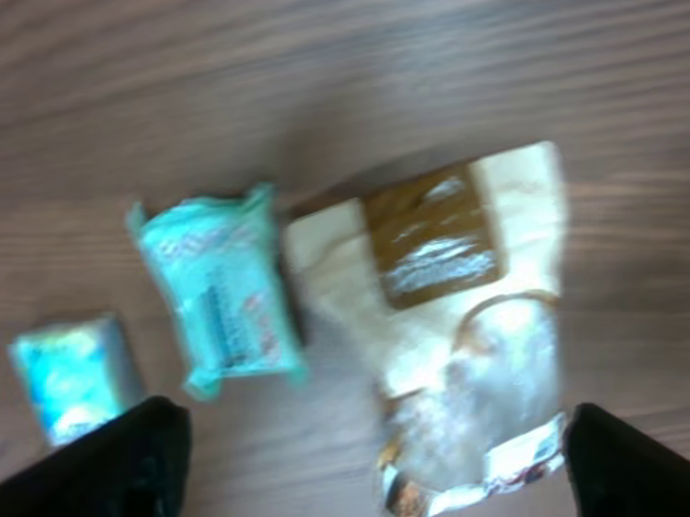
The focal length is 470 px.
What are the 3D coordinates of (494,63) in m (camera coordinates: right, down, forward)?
(0.080, -0.105, 0.247)

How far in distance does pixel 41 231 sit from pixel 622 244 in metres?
0.35

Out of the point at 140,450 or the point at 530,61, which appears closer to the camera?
the point at 140,450

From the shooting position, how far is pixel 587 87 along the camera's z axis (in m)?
0.25

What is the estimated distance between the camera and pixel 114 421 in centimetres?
8.1

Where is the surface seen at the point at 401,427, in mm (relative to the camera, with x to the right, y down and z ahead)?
(32, 95, 263)

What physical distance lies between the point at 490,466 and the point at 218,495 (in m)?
0.20

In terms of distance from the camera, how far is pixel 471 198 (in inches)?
9.60

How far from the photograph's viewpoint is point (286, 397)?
12.56 inches

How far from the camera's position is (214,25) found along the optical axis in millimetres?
248

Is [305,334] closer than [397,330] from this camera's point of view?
No

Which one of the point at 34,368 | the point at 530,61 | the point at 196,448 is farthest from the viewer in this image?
the point at 196,448

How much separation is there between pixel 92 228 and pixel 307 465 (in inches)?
8.32

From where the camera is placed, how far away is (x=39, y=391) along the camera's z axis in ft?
0.95

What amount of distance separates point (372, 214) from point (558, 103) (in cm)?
12.0

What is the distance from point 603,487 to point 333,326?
0.23m

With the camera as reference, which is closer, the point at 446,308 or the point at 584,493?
the point at 584,493

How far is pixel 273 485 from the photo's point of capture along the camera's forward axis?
13.55 inches

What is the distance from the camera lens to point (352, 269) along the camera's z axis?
0.26 meters

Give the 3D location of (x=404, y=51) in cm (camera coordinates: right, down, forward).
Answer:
(3.2, -11.0, 24.8)

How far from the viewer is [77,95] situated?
0.861ft

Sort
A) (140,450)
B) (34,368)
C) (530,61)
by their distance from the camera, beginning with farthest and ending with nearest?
(34,368) > (530,61) > (140,450)

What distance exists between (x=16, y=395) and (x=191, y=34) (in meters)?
0.26
